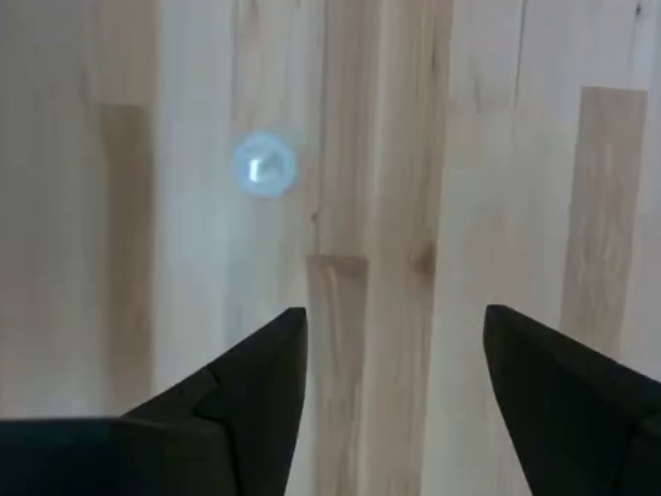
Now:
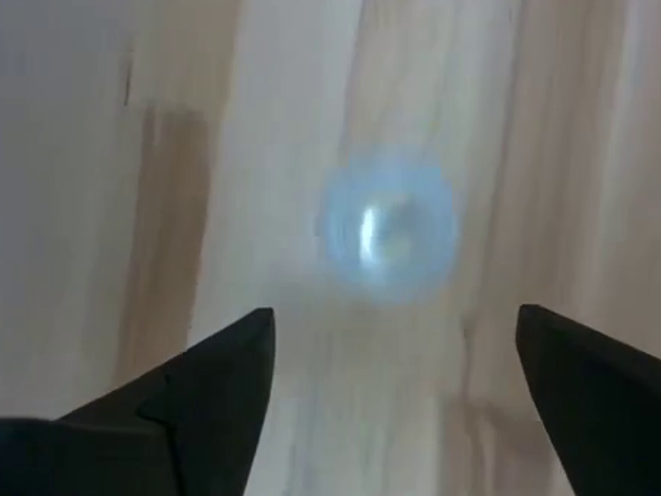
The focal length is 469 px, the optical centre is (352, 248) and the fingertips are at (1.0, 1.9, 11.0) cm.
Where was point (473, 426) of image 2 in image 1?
[324, 269]
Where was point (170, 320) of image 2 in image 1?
[141, 224]
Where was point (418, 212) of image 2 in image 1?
[278, 160]
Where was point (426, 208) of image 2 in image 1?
[282, 158]
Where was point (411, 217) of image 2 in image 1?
[273, 161]
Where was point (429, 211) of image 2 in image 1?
[283, 159]
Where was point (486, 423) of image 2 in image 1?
[331, 266]
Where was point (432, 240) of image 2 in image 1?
[285, 173]
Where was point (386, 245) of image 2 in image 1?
[263, 174]
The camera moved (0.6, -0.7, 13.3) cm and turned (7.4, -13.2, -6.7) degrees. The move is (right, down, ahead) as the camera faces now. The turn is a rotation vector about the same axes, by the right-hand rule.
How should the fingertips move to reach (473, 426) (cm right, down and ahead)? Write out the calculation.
In image 1: (324, 269)
Lens distortion: small
Corrected for the turn = (324, 269) rotated by (-7.4, 13.2, 6.7) degrees = (427, 334)
Disparity in y = 334 − 426 = -92 px
Pixels from centre = 334 − 248 = 86 px
Depth = (focal length × move down − pixels from centre × move ahead) ÷ disparity = (469 × (-0.7) − 86 × 13.3) ÷ (-92) = (-328.3 − 1143.8) ÷ (-92) = -1472.1 ÷ (-92) = 16.0 cm
Right of the camera = (x − centre x) × depth ÷ focal length = (473 − 352) × 16.0 ÷ 469 = 4.1 cm
Down from the camera = (y − centre y) × depth ÷ focal length = (426 − 248) × 16.0 ÷ 469 = 6.1 cm
From the fingertips = (right, down, depth) − fingertips = (4.1, 6.1, 16.0) − (1.0, 1.9, 11.0) = (3.1, 4.2, 5.0) cm
Between the fingers? no
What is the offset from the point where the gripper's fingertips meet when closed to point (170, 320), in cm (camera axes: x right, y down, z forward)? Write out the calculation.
In image 1: (141, 224)
Lens distortion: small
Corrected for the turn = (141, 224) rotated by (-7.4, 13.2, 6.7) degrees = (261, 268)
Disparity in x = 261 − 170 = 91 px
Pixels from centre = 261 − 352 = -91 px
Depth = (focal length × move right − pixels from centre × move ahead) ÷ disparity = (469 × 0.6 − (-91) × 13.3) ÷ 91 = (281.4 − (-1210.3)) ÷ 91 = 1491.7 ÷ 91 = 16.4 cm
Right of the camera = (x − centre x) × depth ÷ focal length = (170 − 352) × 16.4 ÷ 469 = -6.4 cm
Down from the camera = (y − centre y) × depth ÷ focal length = (320 − 248) × 16.4 ÷ 469 = 2.5 cm
From the fingertips = (right, down, depth) − fingertips = (-6.4, 2.5, 16.4) − (1.0, 1.9, 11.0) = (-7.4, 0.6, 5.4) cm
Between the fingers? no
